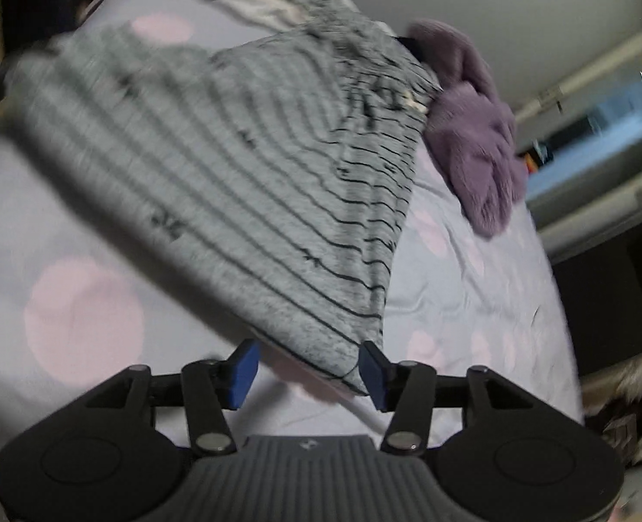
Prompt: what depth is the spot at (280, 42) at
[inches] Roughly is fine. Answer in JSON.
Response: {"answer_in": 14}

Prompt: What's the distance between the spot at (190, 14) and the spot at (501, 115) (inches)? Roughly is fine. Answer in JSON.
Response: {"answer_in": 23}

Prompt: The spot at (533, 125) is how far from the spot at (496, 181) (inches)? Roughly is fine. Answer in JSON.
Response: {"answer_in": 70}

